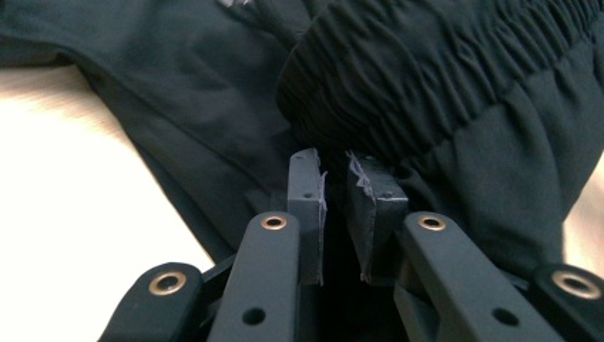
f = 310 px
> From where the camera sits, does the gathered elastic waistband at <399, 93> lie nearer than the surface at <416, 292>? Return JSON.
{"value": false}
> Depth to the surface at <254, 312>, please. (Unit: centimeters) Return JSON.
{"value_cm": 5.0}
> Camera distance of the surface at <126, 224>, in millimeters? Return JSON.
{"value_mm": 125}
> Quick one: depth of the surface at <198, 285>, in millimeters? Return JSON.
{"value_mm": 57}
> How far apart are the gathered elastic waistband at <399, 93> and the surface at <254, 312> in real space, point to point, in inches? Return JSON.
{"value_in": 3.5}
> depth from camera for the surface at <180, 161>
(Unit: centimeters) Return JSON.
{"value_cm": 13.3}
